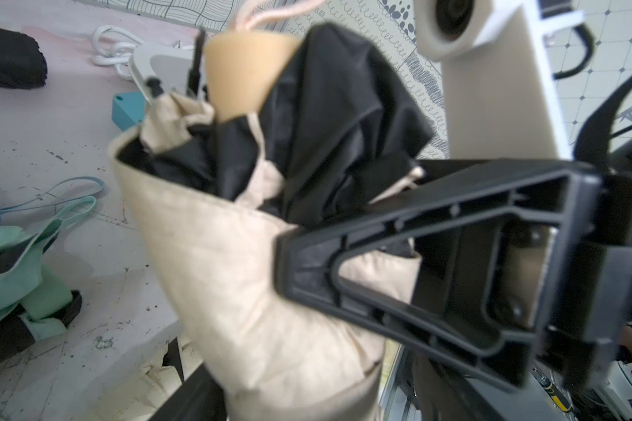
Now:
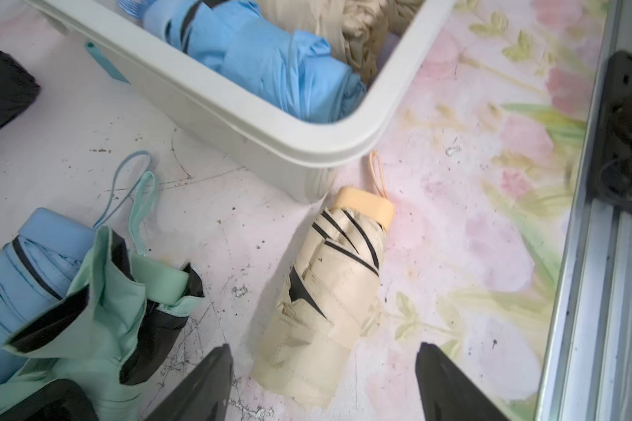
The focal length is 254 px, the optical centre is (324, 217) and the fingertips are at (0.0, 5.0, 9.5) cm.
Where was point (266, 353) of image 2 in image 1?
[103, 411]
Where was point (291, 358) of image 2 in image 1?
[135, 417]
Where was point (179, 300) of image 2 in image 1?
[44, 319]
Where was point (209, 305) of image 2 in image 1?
[60, 344]
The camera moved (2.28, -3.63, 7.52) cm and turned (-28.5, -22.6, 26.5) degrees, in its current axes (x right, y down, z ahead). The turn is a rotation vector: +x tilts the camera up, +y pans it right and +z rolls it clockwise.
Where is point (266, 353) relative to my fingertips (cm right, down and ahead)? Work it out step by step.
Same point in image 1: (103, 411)
Lens distortion: small
Corrected for the turn = (103, 411) rotated by (28.5, 22.6, -26.5) degrees = (310, 276)
Parallax in y = 276 - 353 = -77 px
Pixels from centre = 276 - 217 = 59 px
Depth = (focal length × move down - pixels from centre × move ahead) / parallax = (254 × (-3.63) - 59 × 7.52) / (-77) = (-922.02 - 443.68) / (-77) = -1365.7 / (-77) = 17.7 cm
Right of the camera ≈ -4.1 cm
Down from the camera ≈ 8.8 cm
From the fingertips = (right, down, depth) - fingertips = (-4.1, 8.8, 17.7) - (0.0, 5.0, 9.5) = (-4.1, 3.8, 8.2) cm
Would the fingertips close on that exact spot? no
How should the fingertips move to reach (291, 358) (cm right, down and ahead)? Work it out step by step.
Same point in image 1: (135, 417)
Lens distortion: small
Corrected for the turn = (135, 417) rotated by (28.5, 22.6, -26.5) degrees = (330, 274)
Parallax in y = 274 - 358 = -84 px
Pixels from centre = 274 - 217 = 57 px
Depth = (focal length × move down - pixels from centre × move ahead) / parallax = (254 × (-3.63) - 57 × 7.52) / (-84) = (-922.02 - 428.64) / (-84) = -1350.66 / (-84) = 16.1 cm
Right of the camera ≈ -2.1 cm
Down from the camera ≈ 8.4 cm
From the fingertips = (right, down, depth) - fingertips = (-2.1, 8.4, 16.1) - (0.0, 5.0, 9.5) = (-2.1, 3.4, 6.6) cm
Would the fingertips close on that exact spot? no
